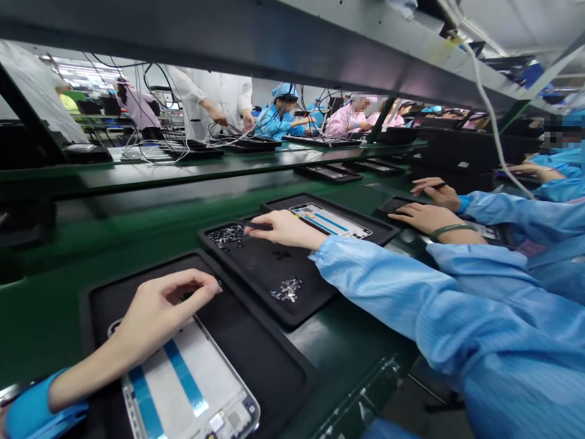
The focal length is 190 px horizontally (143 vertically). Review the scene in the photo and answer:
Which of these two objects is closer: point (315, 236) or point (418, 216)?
point (315, 236)

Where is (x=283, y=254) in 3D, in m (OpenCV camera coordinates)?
(-0.017, 0.077, 0.322)

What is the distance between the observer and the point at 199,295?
6.48 inches

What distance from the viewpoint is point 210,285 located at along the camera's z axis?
0.187 metres

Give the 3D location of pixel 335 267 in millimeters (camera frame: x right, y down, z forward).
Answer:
(51, 79, 252)

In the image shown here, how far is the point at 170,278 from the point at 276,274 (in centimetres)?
14.8

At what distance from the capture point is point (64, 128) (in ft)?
2.802

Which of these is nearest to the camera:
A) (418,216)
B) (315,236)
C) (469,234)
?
(315,236)

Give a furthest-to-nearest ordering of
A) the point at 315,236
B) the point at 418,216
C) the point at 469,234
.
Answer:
the point at 418,216, the point at 469,234, the point at 315,236

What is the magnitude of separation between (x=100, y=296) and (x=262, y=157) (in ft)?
3.555

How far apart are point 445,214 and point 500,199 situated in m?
0.190

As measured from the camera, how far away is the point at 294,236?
29.0 centimetres

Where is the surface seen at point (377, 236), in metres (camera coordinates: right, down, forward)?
(0.153, 0.040, 0.383)

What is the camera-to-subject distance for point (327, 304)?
0.266m

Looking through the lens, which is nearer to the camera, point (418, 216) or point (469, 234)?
point (469, 234)

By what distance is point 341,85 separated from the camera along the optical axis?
3.642ft

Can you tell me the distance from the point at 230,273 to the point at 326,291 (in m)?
0.134

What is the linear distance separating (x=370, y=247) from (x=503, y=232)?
44.5 cm

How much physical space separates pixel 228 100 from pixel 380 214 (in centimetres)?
145.6

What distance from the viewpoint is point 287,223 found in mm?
301

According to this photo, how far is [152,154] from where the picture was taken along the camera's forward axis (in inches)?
34.67

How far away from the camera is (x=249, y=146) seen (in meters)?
1.028
